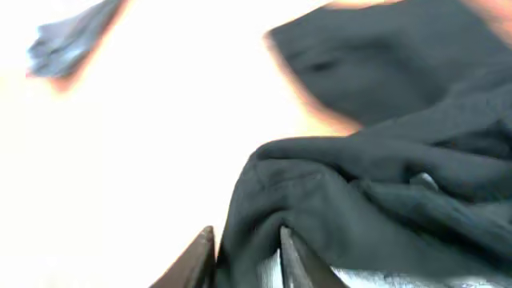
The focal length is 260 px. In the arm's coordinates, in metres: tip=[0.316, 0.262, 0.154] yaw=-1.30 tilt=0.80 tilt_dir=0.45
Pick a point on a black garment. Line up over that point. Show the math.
Black garment: pixel (378, 58)
Spot straight below the gripper: (285, 239)
Gap right in the image ≈ 0.100 m
Gap up in the image ≈ 0.170 m
Image right, in the arm's axes = (cos(yaw), sin(yaw)) = (cos(-1.30), sin(-1.30)) = (0.267, -0.964)
Image up, in the arm's axes = (-sin(yaw), cos(yaw)) = (0.964, 0.267)
Move = gap right × image right + gap up × image up = 0.100 × (0.267, -0.964) + 0.170 × (0.964, 0.267) = (0.191, -0.051) m
Goal = tip + move = (0.316, 0.262) + (0.191, -0.051) = (0.507, 0.211) m
Length of the move = √(0.191² + (-0.051)²) = 0.198 m
Already lined up (within 0.02 m)? 0.198 ≥ 0.02, so no
